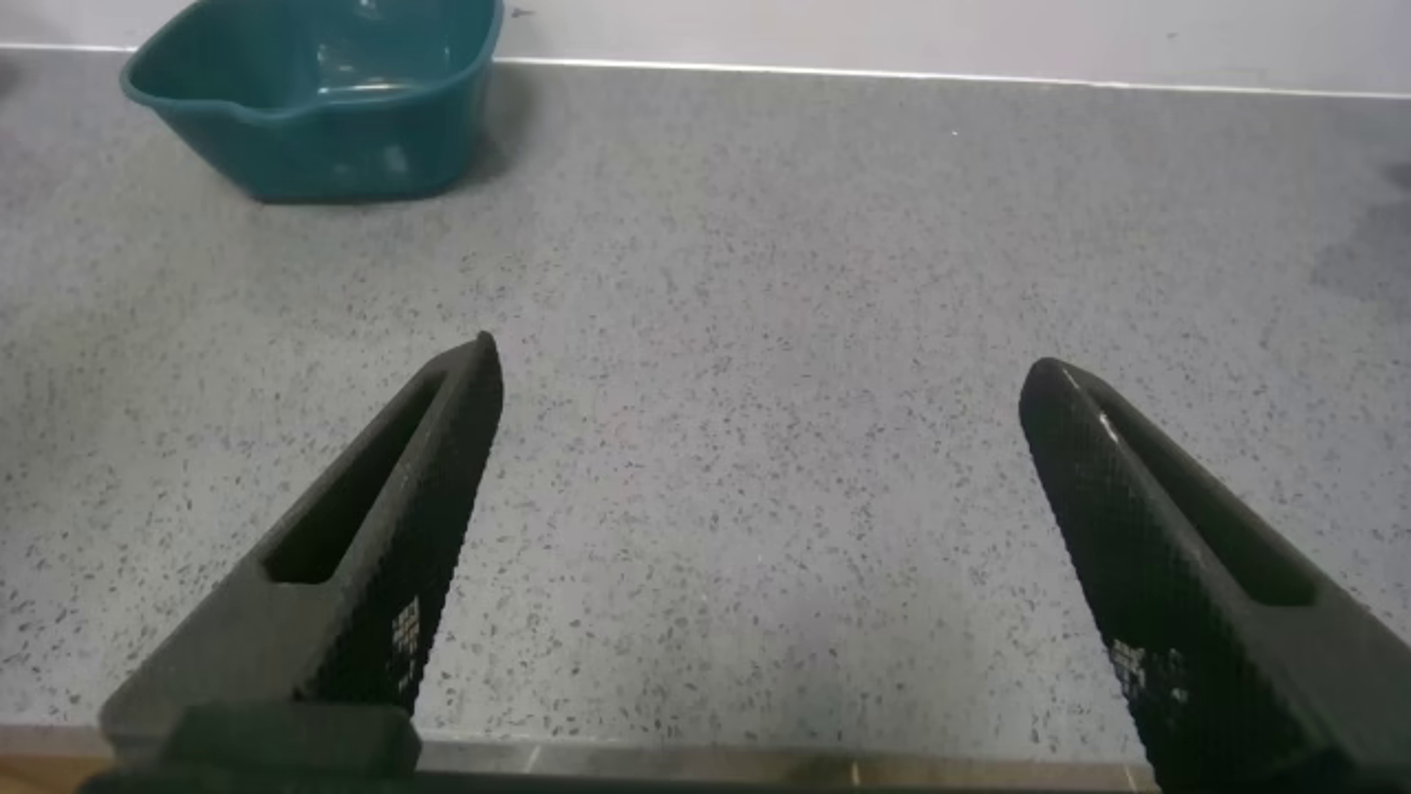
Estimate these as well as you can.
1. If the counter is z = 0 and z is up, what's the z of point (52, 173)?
It's 0.0 cm up.
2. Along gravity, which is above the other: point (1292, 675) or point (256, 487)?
It's point (1292, 675).
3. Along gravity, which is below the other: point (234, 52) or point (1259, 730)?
It's point (234, 52).
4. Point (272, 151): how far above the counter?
It's 4.8 cm up.
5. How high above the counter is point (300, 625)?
Its height is 19.4 cm.
